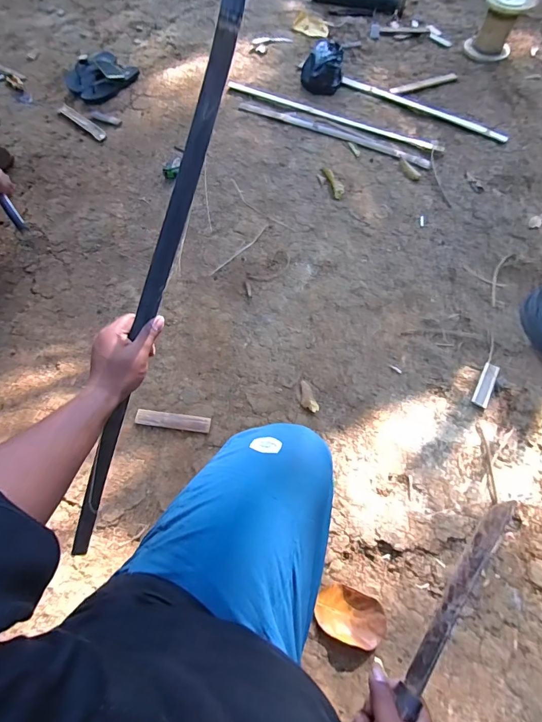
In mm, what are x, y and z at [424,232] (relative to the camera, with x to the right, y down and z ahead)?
(487, -414, 1179)

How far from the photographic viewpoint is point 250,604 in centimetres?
44.0

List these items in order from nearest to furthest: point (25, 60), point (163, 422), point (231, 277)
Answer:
point (163, 422), point (231, 277), point (25, 60)

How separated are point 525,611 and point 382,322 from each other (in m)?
0.67

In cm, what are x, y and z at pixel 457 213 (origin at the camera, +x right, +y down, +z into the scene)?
(61.1, -48.8, 121.7)

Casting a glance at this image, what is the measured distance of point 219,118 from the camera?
1.36 m

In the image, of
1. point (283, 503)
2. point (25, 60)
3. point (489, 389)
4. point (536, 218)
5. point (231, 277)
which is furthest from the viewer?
point (25, 60)

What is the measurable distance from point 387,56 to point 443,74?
0.895 feet

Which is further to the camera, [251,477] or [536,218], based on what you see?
[536,218]

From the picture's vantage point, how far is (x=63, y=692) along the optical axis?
0.557 ft

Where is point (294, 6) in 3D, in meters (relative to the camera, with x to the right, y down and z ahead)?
(0.121, -1.810, 1.768)

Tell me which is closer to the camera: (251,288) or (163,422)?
(163,422)

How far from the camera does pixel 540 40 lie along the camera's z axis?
5.606 ft

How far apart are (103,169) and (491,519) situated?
57.25 inches

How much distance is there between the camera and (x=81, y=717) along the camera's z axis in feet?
0.54

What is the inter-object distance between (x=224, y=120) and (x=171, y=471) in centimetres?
127.3

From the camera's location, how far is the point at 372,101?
147.5 centimetres

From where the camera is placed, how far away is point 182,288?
103.6 centimetres

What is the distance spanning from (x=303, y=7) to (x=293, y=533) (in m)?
2.40

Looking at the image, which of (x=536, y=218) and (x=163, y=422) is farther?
(x=536, y=218)

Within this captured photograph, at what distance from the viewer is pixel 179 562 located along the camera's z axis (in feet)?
1.46

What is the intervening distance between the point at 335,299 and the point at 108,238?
2.365 feet

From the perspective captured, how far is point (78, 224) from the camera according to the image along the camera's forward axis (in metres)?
1.13
